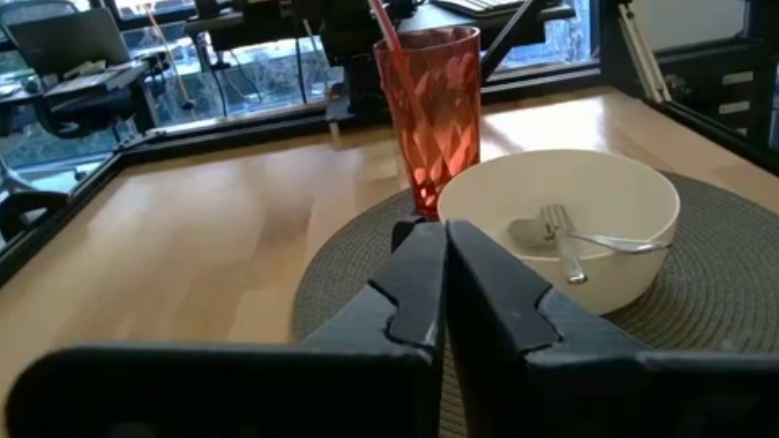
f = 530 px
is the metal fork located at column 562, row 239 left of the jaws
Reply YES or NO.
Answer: NO
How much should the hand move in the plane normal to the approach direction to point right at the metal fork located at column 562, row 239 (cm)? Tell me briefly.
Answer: Move the gripper 10.8 centimetres right and 13.1 centimetres down.
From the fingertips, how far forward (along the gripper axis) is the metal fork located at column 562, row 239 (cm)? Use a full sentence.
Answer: The metal fork located at column 562, row 239 lies ahead of the gripper tips, along the gripper axis, by 23.3 centimetres.
